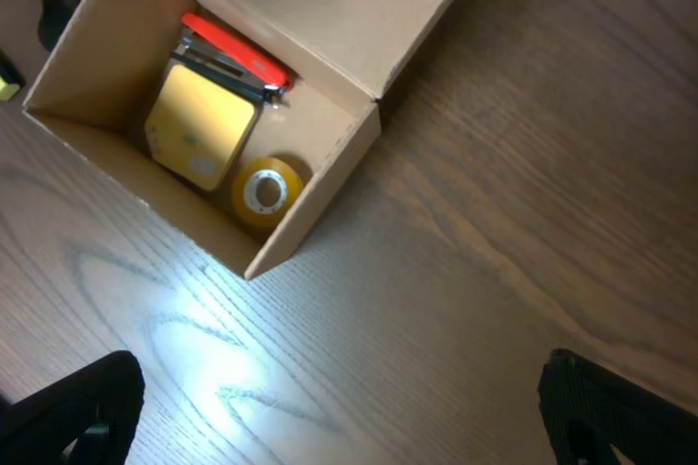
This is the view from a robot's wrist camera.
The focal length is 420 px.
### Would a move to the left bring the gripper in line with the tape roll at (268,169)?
Yes

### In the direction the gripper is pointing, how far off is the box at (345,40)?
19.0 cm

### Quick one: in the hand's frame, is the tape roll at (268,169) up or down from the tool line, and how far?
Down: 2.3 cm

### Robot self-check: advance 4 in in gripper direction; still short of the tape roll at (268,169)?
Yes

